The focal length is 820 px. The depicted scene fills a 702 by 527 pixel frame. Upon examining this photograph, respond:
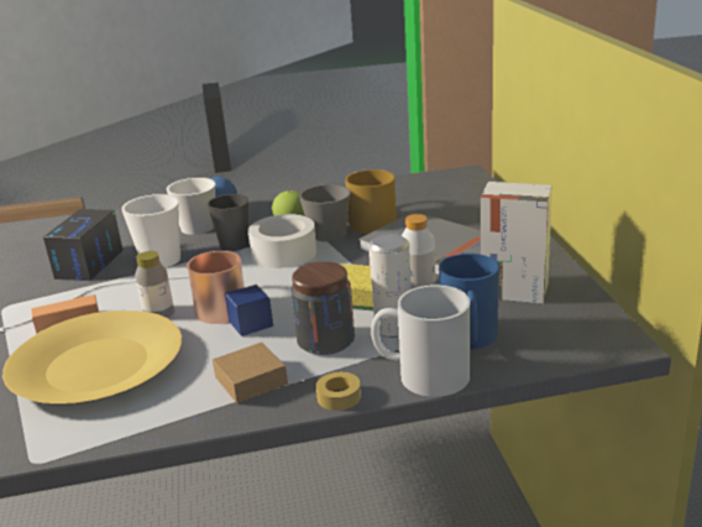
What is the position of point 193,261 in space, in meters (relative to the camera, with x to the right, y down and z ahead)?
(-0.225, -0.002, 1.193)

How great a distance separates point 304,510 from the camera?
1.838 meters

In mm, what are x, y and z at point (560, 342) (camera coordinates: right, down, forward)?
(278, 104, 1070)

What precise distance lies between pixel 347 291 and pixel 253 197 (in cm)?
60.7

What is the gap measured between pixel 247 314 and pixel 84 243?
34.3 cm

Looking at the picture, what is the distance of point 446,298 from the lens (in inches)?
39.84

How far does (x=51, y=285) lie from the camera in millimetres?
1329

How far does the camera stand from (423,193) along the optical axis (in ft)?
5.168

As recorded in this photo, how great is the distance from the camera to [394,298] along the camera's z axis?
107.9cm

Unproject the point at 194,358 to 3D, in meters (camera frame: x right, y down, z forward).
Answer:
(-0.207, 0.126, 1.102)

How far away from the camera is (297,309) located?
1.065m

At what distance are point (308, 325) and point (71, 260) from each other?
0.471 m

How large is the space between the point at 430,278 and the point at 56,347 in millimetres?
527

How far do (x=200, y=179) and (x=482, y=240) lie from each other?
583mm

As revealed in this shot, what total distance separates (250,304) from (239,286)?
0.187 ft

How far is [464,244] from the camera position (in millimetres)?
1318

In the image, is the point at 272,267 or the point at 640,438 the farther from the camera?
the point at 272,267

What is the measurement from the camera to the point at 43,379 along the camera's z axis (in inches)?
42.29

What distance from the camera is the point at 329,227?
4.552 ft

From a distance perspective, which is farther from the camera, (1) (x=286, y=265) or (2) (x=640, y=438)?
(1) (x=286, y=265)
